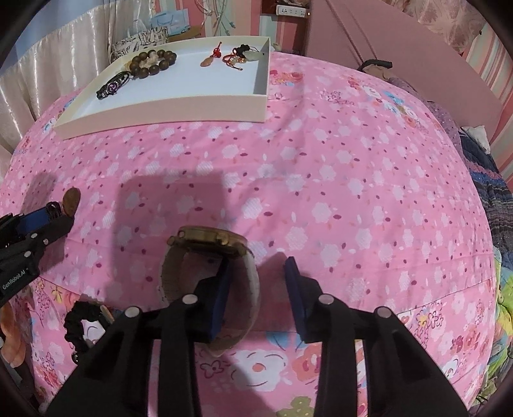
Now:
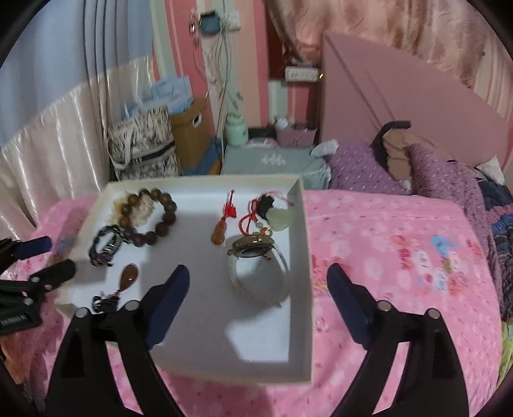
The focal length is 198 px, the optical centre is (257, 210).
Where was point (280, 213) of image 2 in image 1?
[253, 53]
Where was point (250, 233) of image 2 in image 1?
[230, 61]
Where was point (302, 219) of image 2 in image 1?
[267, 49]
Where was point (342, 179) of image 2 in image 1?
hidden
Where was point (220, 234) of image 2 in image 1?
[207, 62]
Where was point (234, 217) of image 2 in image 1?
[219, 56]
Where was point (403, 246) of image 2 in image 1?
[353, 81]
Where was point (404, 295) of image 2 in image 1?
[353, 97]
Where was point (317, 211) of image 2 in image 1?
[282, 57]
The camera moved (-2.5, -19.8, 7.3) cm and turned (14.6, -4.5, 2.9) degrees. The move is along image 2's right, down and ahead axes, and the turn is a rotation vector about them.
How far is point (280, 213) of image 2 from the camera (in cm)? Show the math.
Match in image 1: (253, 53)
Lens distortion: too large to triangulate
Estimated depth ~ 24.4 cm
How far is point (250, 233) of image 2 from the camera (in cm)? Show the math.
Match in image 1: (230, 61)
Lens distortion: too large to triangulate
Estimated depth ~ 24.1 cm
